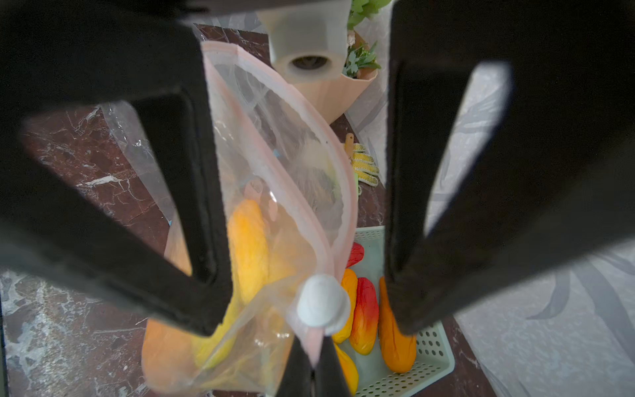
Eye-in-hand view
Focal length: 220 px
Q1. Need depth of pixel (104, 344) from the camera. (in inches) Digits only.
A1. 11.2

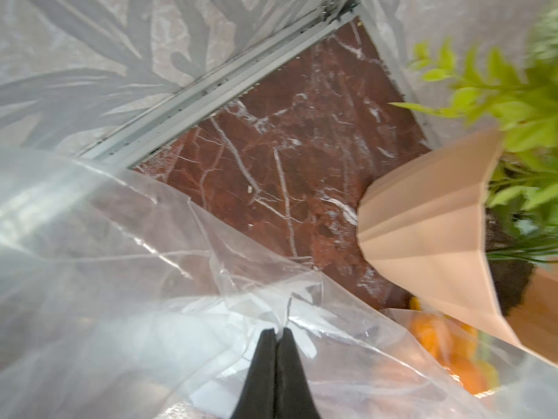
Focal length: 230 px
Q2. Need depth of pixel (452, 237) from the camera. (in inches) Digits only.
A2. 7.4

